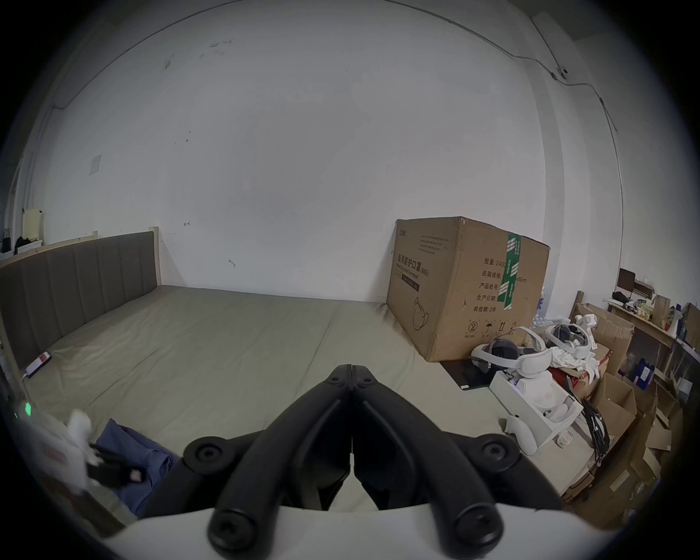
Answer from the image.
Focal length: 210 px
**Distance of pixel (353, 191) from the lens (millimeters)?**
1066mm

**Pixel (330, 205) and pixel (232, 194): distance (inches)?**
22.5in

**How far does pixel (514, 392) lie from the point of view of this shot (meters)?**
0.402m

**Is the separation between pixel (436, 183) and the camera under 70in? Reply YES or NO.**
YES

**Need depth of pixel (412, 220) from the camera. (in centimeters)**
92.5cm

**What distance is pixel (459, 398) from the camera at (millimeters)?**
470mm

